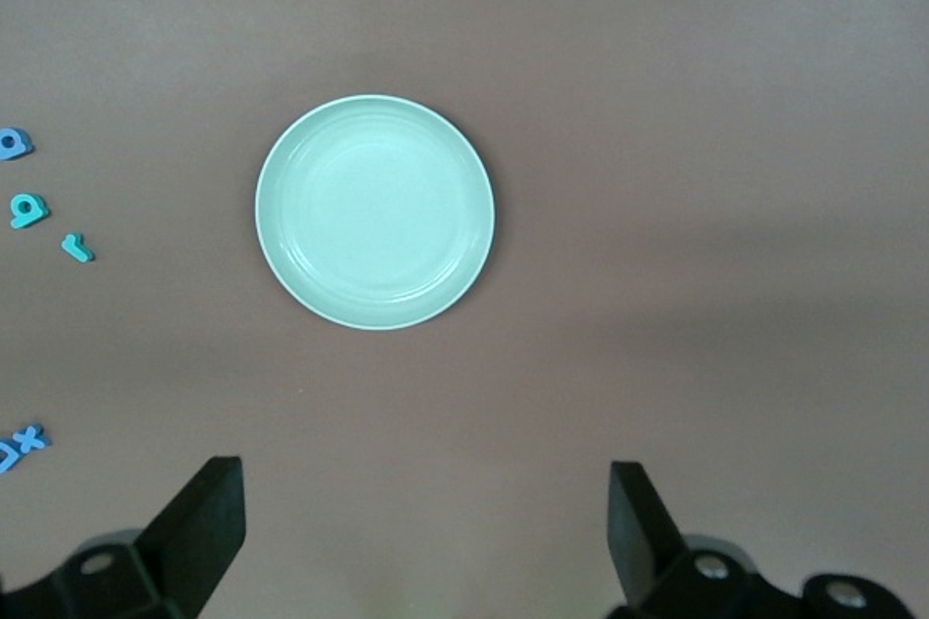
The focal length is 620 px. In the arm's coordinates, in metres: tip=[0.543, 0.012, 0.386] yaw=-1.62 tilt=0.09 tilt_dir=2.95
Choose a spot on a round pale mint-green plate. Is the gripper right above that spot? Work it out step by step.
Round pale mint-green plate: pixel (375, 198)
Where the gripper would land: (461, 229)
Error right in the image ≈ -0.073 m
Error up in the image ≈ 0.026 m
Image right, in the arm's axes = (cos(yaw), sin(yaw)) = (cos(-1.62), sin(-1.62)) = (-0.049, -0.999)
Image up, in the arm's axes = (-sin(yaw), cos(yaw)) = (0.999, -0.049)
Move = error right × image right + error up × image up = -0.073 × (-0.049, -0.999) + 0.026 × (0.999, -0.049) = (0.030, 0.072) m
New position = tip + move = (0.543, 0.012) + (0.030, 0.072) = (0.573, 0.084) m
Distance to move = √(0.030² + 0.072²) = 0.078 m
Lined up (within 0.02 m)? 0.078 ≥ 0.02, so no
